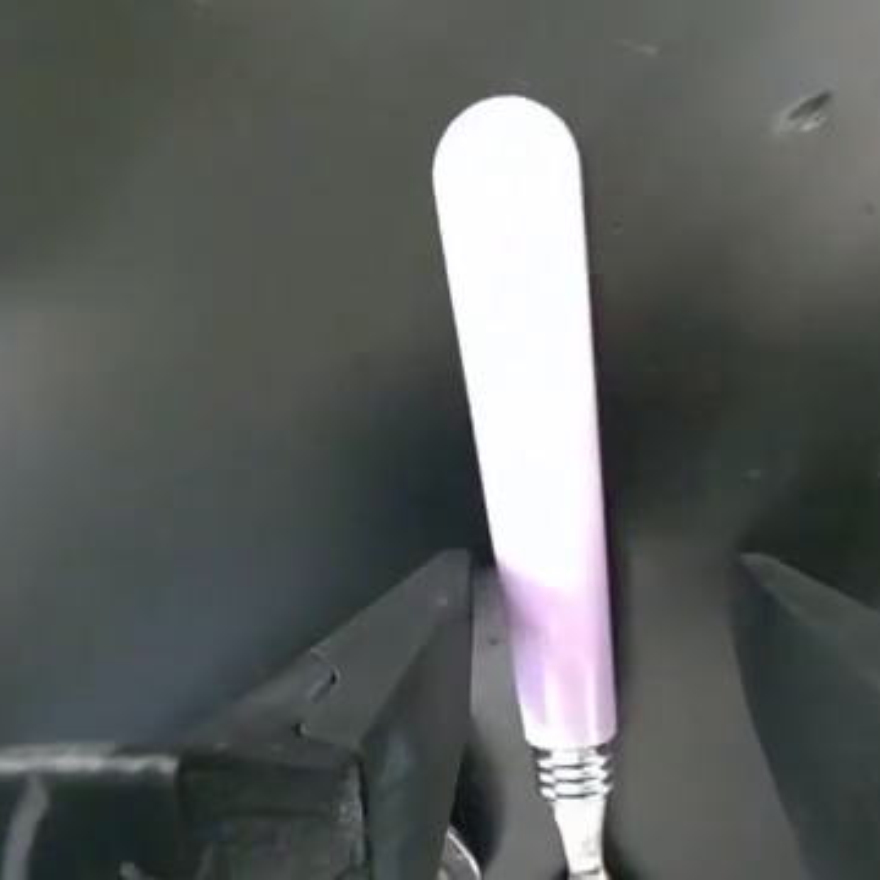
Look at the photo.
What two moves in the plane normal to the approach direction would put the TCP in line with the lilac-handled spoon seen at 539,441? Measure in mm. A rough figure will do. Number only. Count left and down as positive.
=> [9, -23]
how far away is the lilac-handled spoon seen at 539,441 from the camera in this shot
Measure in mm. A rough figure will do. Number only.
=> 96
